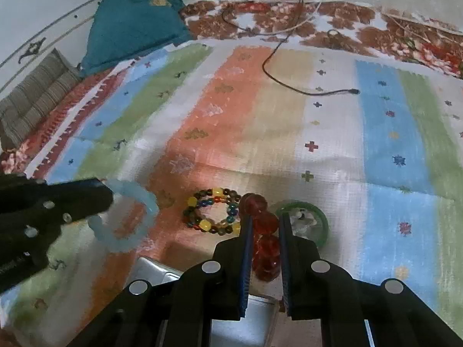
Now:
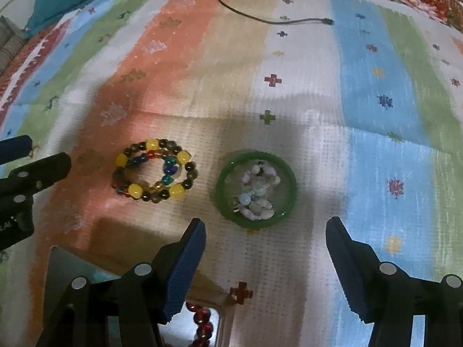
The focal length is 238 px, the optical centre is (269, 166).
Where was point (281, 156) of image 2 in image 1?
[317, 206]
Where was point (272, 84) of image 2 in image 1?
[311, 149]
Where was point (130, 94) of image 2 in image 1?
[195, 150]
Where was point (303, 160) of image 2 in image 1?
[334, 208]
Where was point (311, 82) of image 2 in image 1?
[340, 147]
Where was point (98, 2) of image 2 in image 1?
[153, 57]
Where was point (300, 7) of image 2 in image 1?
[332, 78]
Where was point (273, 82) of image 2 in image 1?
[312, 148]
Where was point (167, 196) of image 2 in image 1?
[230, 231]
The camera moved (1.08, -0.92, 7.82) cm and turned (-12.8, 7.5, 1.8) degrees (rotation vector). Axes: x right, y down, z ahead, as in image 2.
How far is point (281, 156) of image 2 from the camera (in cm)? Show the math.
Match in image 1: (317, 206)
Lens distortion: small
With the camera's turn undone = (317, 206) rotated by (12.8, -7.5, -1.8) degrees = (285, 151)
Disparity in y = 151 - 156 = -5 px, too small to triangulate
Depth: about 22.7 cm
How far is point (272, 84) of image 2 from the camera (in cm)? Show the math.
Match in image 1: (311, 149)
Lens distortion: small
With the camera's turn undone = (311, 149) rotated by (12.8, -7.5, -1.8) degrees = (279, 93)
Disparity in y = 93 - 84 = 9 px, too small to triangulate
Depth: about 26.5 cm
